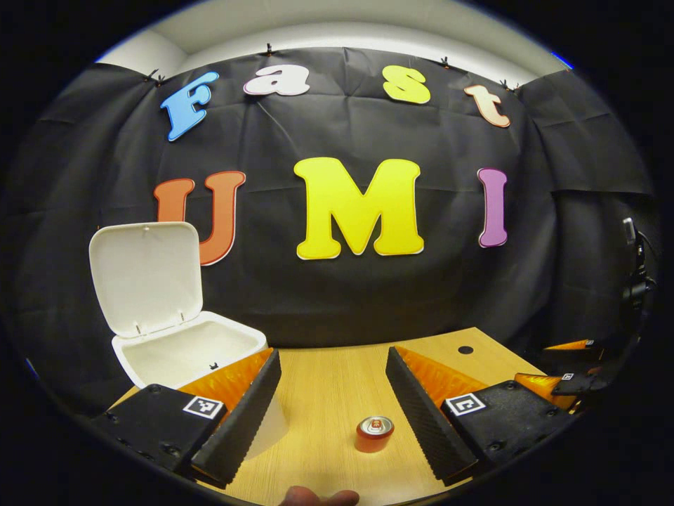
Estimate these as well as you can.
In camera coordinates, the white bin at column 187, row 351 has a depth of 277 millimeters.
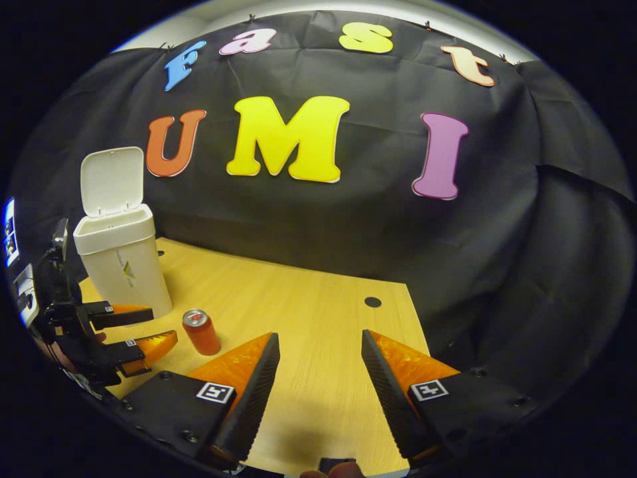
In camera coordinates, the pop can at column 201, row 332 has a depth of 310 millimeters.
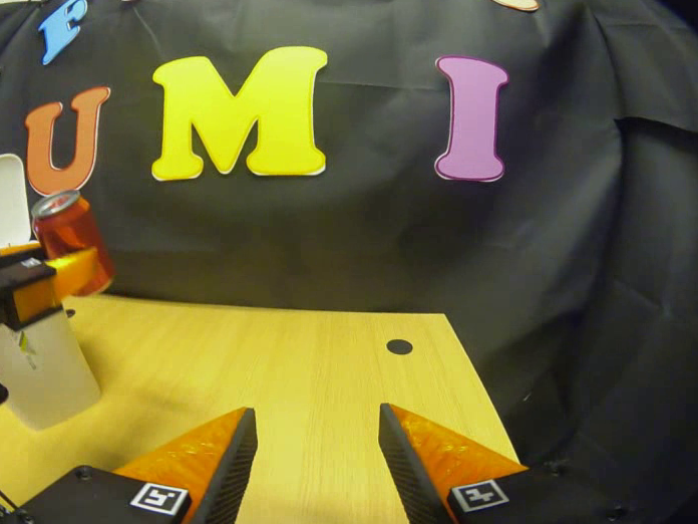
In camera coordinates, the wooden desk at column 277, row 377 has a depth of 508 millimeters.
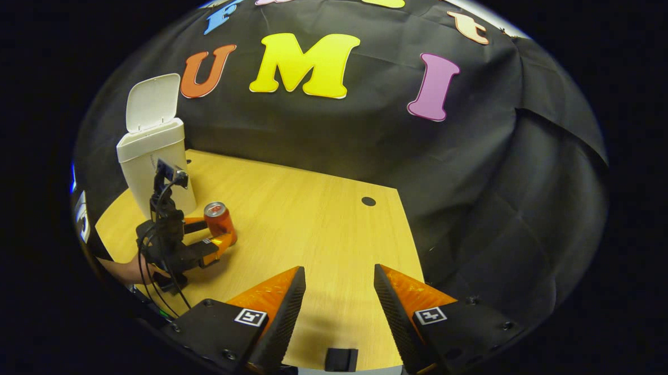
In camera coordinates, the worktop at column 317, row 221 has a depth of 511 millimeters.
